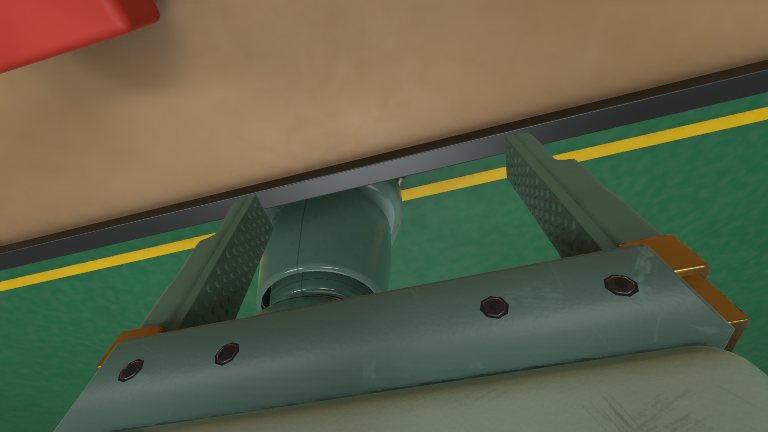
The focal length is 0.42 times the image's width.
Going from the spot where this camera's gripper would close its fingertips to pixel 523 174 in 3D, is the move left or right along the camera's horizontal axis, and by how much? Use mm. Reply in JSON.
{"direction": "right", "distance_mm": 54}

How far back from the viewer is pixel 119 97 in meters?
0.248

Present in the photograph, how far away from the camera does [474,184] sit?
4.083ft

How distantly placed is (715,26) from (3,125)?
1.724 feet

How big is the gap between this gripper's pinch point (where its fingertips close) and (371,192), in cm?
79.0

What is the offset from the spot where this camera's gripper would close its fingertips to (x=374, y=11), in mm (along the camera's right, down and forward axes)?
(-5, -120, 69)

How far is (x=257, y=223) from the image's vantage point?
0.488 ft

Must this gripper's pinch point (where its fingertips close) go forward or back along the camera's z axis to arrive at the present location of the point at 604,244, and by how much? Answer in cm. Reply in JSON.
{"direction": "back", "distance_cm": 7.1}

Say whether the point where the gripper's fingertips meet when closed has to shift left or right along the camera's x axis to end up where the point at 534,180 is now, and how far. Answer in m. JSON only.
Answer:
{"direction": "right", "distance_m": 0.052}

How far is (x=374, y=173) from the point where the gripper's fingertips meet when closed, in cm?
13.0

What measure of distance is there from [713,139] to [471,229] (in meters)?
0.875

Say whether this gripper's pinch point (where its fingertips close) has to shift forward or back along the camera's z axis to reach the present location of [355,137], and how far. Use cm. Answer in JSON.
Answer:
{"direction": "forward", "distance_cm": 12.3}

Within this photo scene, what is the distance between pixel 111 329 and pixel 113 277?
0.435 meters

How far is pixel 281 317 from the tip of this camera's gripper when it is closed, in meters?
0.092

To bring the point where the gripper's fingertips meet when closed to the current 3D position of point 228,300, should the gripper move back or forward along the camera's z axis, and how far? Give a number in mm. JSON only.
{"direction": "back", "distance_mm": 35}

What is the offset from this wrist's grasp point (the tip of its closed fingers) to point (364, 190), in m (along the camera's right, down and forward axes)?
(-0.052, -0.057, 0.782)

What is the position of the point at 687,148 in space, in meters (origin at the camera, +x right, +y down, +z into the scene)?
(1.071, -0.238, 1.189)

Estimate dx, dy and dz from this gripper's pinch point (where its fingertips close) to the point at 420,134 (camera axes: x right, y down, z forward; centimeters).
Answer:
(3.2, -5.3, 12.4)

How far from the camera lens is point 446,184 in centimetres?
124.0

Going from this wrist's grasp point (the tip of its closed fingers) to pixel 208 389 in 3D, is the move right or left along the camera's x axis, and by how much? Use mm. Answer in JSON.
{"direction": "left", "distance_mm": 29}
